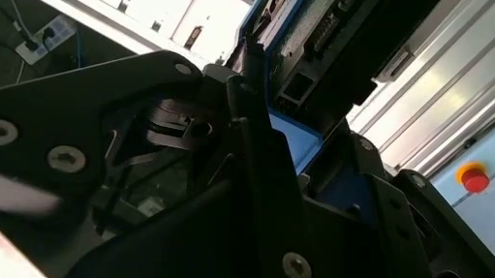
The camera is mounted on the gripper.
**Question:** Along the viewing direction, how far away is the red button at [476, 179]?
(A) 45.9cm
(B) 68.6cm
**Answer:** (A)

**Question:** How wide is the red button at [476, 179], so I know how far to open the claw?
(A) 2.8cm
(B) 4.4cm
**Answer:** (A)

